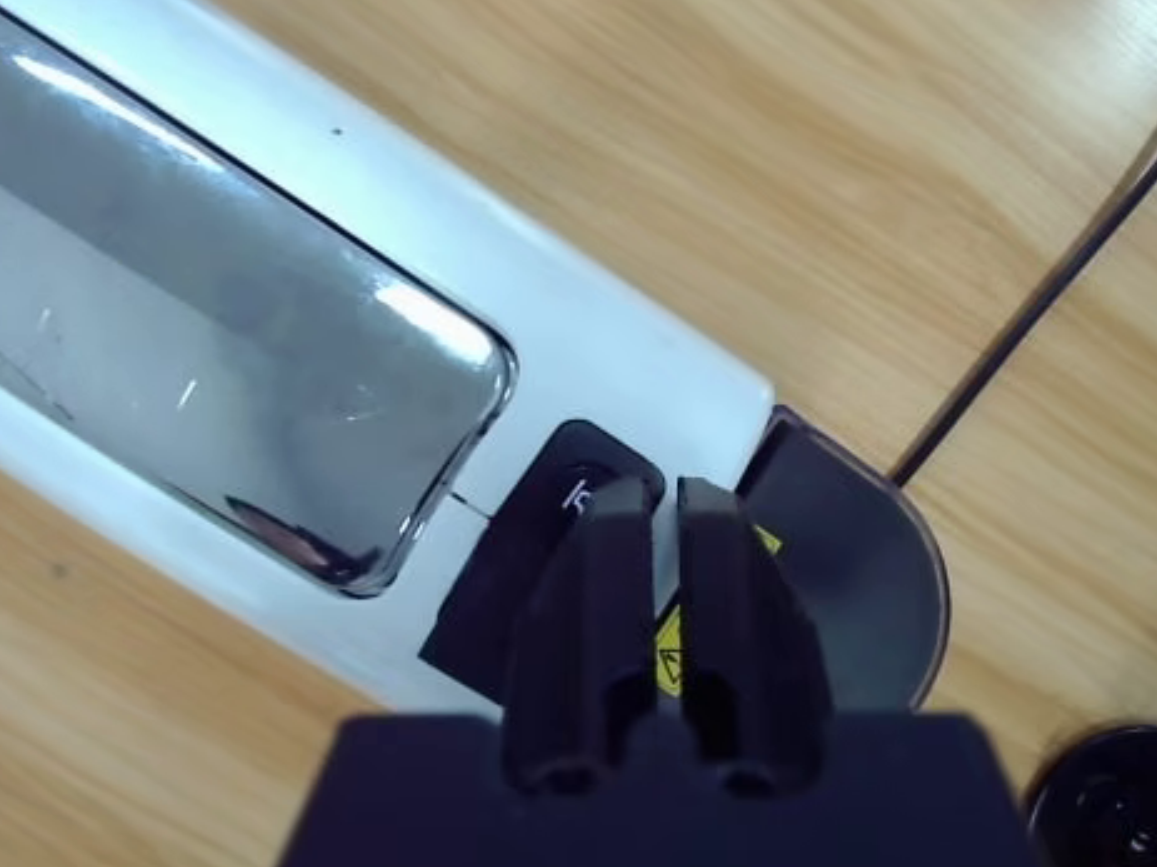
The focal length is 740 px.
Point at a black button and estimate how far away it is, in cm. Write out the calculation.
Position in the image: (578, 460)
Edge pixels: (455, 679), (622, 445)
Apparent size = √((622 - 455)² + (679 - 445)²) = 287 px
True size ≈ 4.8 cm
Distance from the camera = focal length × true size / apparent size = 740 × 4.8 / 287 = 12.4 cm
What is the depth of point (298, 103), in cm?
12.7
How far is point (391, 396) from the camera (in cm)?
11.6
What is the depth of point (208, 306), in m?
0.115
